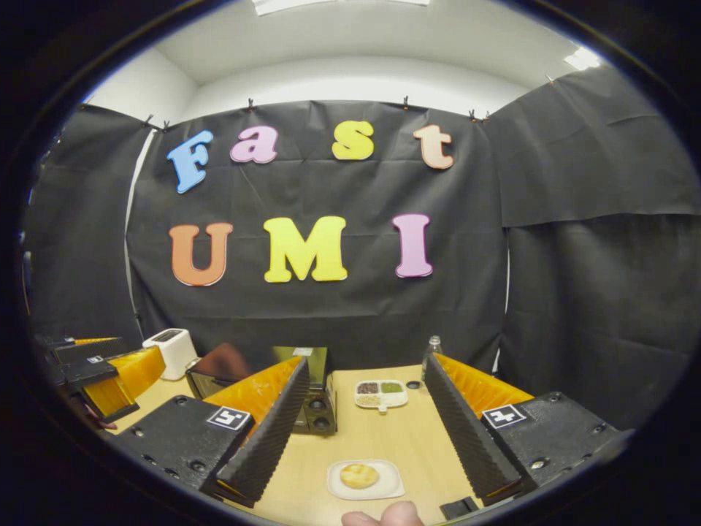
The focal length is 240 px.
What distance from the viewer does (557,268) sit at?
0.601 m

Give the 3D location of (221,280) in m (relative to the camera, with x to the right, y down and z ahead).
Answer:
(-0.559, 0.084, 0.900)

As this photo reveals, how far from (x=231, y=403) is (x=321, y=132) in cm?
115.2

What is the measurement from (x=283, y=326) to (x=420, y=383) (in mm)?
608

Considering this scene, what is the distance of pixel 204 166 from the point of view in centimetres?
85.3

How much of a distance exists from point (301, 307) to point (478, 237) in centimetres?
86.7

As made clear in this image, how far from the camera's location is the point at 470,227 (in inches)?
37.90

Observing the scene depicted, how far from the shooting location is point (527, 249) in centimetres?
77.3

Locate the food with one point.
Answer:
(358,475)

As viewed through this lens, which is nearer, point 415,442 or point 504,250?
point 415,442

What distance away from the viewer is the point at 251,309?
926mm

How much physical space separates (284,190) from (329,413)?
934mm

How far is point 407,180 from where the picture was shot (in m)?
0.980

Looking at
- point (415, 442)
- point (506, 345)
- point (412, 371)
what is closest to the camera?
point (415, 442)

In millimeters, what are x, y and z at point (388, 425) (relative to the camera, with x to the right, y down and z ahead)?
(89, 473, 456)

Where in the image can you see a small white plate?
[388, 487]

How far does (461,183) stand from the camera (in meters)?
0.967

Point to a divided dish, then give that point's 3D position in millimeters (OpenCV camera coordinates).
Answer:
(380, 394), at (84, 442, 591)

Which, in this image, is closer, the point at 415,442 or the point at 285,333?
the point at 415,442

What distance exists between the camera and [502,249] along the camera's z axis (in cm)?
93.7
